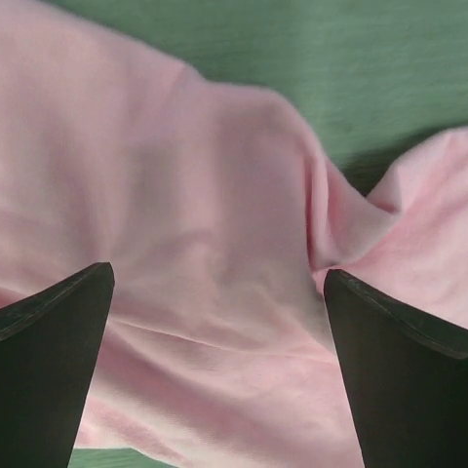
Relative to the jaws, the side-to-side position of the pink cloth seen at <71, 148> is five centimetres to the left.
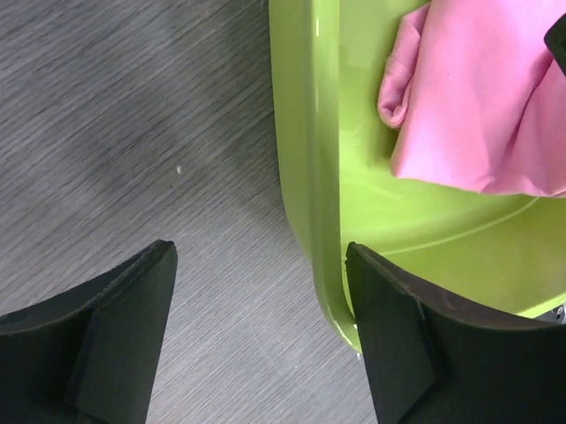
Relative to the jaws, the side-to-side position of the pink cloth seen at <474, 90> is twelve centimetres to the right.
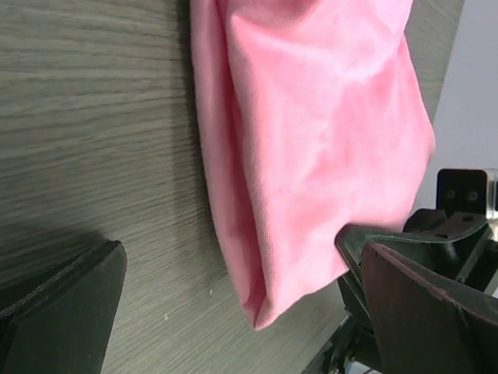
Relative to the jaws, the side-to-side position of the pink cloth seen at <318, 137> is four centimetres to the right.
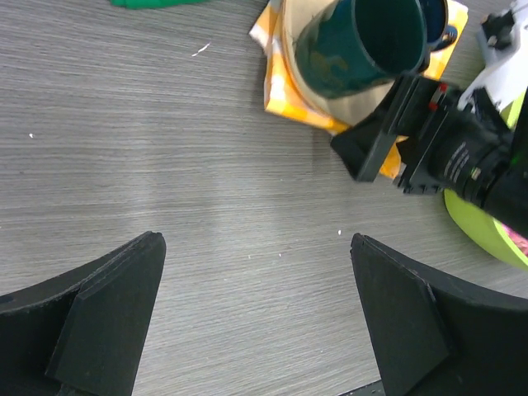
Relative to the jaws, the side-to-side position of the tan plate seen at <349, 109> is nine centimetres to the right.
